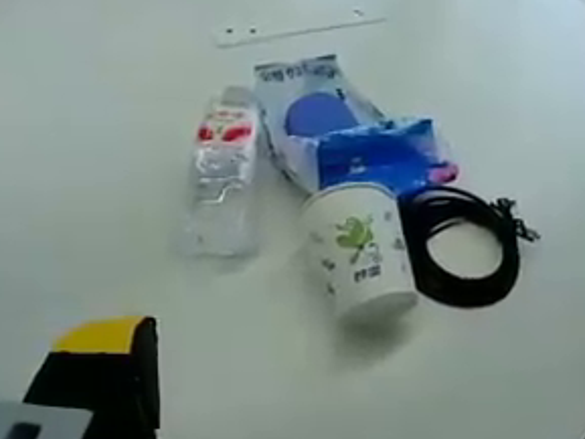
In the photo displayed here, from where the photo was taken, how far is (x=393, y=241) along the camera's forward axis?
268 mm

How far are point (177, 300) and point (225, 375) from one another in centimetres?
6.4

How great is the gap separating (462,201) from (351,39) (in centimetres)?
33.2

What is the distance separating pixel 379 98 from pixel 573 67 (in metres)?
0.43

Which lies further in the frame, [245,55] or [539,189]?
[245,55]

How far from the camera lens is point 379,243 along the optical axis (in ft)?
0.86

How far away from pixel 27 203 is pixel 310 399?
28.3 cm

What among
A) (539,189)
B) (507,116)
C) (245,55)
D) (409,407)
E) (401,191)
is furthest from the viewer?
(245,55)

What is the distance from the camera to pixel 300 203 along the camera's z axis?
1.180 feet

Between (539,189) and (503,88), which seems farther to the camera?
(503,88)

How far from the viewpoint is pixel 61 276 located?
0.29 metres

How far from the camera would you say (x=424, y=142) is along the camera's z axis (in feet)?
1.20

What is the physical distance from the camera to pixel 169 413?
0.785ft

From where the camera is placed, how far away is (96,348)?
9.8 cm

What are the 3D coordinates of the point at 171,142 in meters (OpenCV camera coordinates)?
(-0.119, -0.069, 0.398)

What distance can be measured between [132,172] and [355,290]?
0.750 ft

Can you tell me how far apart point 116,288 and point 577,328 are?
0.35 meters

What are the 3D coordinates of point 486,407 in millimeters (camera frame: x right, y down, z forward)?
(119, 132, 245)

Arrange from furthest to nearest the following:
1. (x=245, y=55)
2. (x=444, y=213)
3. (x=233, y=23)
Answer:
(x=233, y=23)
(x=245, y=55)
(x=444, y=213)

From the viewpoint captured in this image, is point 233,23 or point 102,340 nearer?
point 102,340

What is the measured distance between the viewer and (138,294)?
29.2 cm

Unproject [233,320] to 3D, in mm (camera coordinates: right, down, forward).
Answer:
(-42, 70, 286)

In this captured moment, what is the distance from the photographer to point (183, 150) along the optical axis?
0.39 meters
